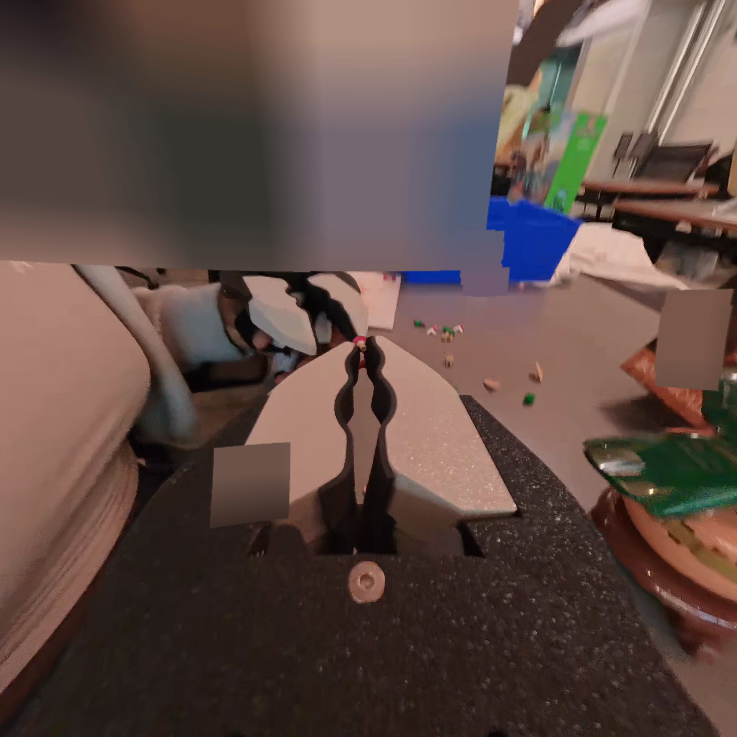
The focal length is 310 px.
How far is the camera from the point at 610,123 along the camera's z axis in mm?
4570

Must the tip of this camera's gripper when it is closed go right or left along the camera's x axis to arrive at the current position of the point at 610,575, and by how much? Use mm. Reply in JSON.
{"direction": "right", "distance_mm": 44}

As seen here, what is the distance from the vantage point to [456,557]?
0.172 feet

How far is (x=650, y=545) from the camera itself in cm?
16.2

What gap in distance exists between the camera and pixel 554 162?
0.820 metres

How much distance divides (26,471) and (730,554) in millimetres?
304

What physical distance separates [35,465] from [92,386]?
53 mm

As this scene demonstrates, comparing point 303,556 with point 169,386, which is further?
point 169,386

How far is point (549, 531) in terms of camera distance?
60 millimetres

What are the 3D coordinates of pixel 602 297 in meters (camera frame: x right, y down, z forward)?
(0.387, -0.117, 0.512)

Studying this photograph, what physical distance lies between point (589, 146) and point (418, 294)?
2.359 feet

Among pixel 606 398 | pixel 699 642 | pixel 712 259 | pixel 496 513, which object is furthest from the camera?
pixel 712 259

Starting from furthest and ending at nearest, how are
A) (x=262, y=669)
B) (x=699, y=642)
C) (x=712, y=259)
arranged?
(x=712, y=259) → (x=699, y=642) → (x=262, y=669)

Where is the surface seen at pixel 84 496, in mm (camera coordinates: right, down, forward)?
(-168, 75, 182)

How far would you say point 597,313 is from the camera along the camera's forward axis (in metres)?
0.465

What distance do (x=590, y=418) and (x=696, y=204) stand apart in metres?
2.514

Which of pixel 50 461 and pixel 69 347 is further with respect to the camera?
pixel 69 347

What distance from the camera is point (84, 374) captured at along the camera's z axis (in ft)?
0.600

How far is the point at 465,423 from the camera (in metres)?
0.084

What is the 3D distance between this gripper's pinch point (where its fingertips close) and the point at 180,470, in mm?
90

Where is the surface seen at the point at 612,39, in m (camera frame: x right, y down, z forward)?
(3.510, -4.743, 4.456)

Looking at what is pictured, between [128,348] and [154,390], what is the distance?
0.202 feet

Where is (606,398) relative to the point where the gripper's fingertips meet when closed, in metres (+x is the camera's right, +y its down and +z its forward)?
(0.234, 0.040, 0.159)

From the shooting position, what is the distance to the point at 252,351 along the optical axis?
1.042ft

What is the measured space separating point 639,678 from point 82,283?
287 millimetres

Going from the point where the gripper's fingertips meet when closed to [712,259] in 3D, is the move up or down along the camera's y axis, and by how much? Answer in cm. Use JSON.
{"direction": "up", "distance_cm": 72.3}

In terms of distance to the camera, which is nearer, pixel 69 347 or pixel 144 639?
pixel 144 639
